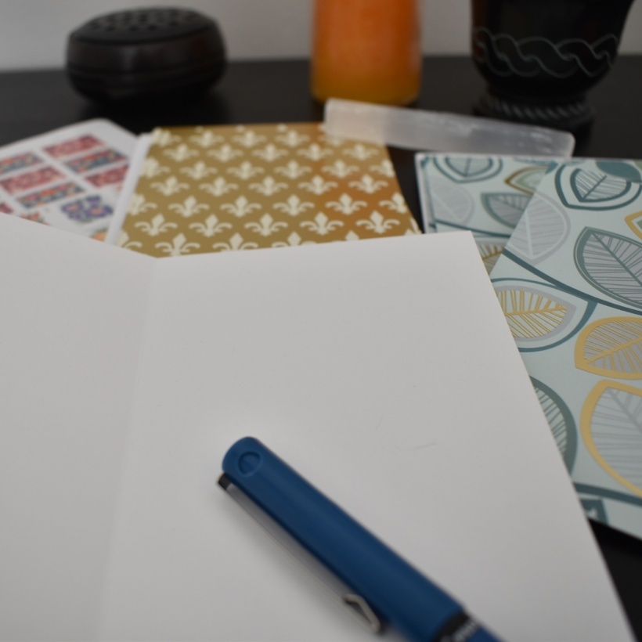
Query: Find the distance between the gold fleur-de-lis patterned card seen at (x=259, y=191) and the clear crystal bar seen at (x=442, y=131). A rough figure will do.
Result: Roughly 8 cm.
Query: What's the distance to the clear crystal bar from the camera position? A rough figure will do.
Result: 39 cm from the camera.
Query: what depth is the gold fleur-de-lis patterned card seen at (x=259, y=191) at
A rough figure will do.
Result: Roughly 37 cm.
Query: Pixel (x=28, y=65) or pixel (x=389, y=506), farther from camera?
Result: Pixel (x=28, y=65), it's more distant.
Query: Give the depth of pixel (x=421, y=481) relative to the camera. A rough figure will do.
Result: Close to 26 cm.
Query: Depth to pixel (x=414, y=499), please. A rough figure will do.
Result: 25 cm or so.
